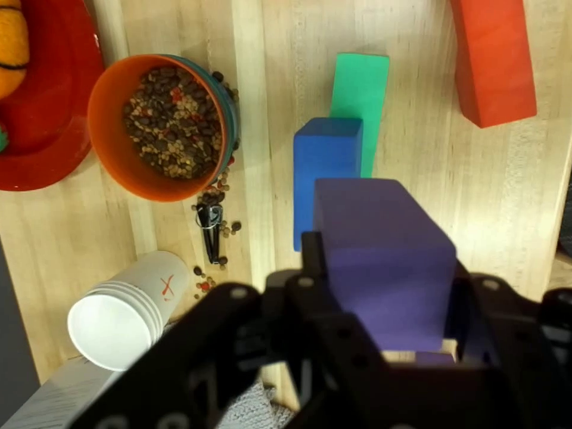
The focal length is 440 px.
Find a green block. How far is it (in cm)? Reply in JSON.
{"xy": [361, 69], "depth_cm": 30.2}
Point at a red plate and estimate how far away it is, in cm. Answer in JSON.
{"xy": [43, 111], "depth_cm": 44.7}
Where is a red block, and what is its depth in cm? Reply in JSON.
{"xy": [493, 66], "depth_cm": 28.7}
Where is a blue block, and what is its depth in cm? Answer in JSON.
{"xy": [329, 139], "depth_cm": 24.8}
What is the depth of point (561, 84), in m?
0.35
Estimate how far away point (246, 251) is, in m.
0.46
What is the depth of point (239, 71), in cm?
39.4
